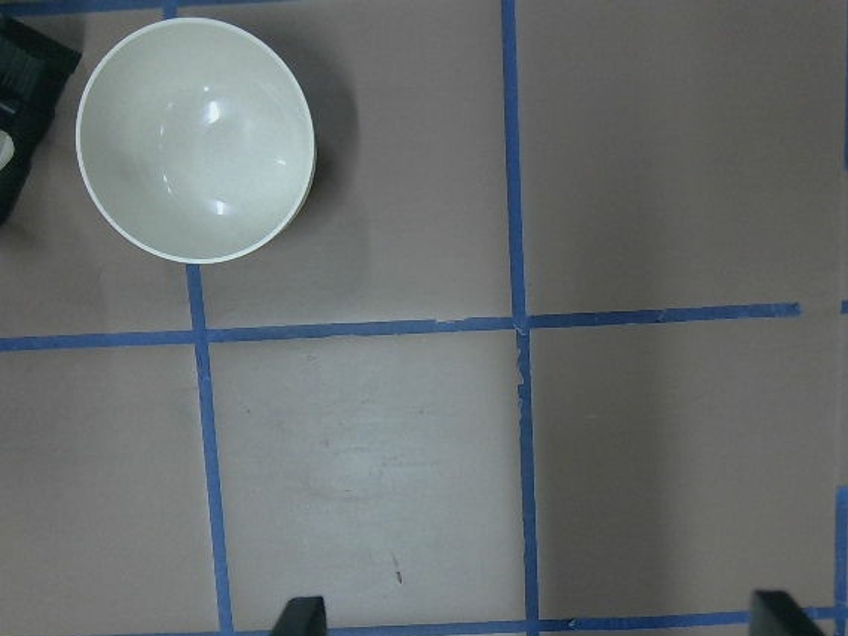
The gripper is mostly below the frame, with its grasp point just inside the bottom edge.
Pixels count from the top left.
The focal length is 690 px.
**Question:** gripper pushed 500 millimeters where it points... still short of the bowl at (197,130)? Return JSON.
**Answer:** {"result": false}

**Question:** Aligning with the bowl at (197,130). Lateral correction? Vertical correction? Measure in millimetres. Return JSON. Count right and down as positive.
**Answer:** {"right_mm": -192, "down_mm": -169}

